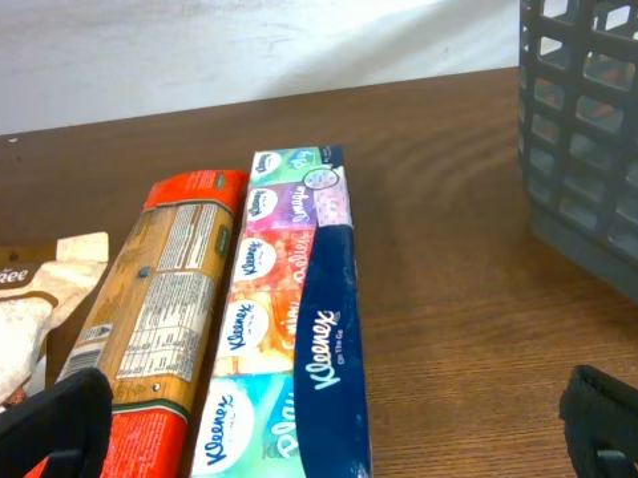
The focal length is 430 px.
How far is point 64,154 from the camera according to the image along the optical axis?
1.842ft

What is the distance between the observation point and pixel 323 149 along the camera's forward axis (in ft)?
1.167

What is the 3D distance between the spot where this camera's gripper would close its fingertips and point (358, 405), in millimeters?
105

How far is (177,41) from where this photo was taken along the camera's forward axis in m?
0.556

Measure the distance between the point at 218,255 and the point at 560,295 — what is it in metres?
0.244

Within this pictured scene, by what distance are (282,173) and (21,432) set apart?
28.1cm

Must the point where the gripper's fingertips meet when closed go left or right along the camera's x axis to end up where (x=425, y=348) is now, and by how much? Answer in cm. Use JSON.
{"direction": "right", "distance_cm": 6.0}

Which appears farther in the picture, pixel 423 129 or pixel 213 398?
pixel 423 129

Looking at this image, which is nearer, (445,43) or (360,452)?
(360,452)

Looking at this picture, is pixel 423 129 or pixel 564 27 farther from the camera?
pixel 423 129

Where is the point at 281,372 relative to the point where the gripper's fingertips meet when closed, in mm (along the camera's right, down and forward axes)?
(-24, 29, 111)

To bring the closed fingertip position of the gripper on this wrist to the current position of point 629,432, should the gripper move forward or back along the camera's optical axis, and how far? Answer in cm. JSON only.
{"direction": "back", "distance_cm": 2.9}

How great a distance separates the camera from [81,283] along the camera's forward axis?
14.14 inches

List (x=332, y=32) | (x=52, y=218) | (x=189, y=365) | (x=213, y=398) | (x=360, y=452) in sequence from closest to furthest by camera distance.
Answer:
1. (x=360, y=452)
2. (x=213, y=398)
3. (x=189, y=365)
4. (x=52, y=218)
5. (x=332, y=32)

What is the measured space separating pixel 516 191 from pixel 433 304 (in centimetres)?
14.7

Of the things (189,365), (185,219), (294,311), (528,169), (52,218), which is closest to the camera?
(294,311)

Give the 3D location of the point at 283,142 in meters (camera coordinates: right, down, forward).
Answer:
(-0.039, -0.109, 0.495)

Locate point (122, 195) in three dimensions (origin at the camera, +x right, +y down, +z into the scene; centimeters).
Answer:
(-20.1, -4.4, 46.1)

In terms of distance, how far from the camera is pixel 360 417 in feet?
0.615

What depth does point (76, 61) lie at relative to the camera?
576 mm

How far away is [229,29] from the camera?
543mm

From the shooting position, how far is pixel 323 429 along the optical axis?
0.182m

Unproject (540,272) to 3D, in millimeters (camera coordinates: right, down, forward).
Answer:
(156, 24, 291)

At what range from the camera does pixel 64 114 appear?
625 mm

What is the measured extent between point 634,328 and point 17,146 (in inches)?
28.16

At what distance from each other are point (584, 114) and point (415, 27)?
1.201 ft

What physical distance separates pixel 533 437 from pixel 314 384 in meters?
0.119
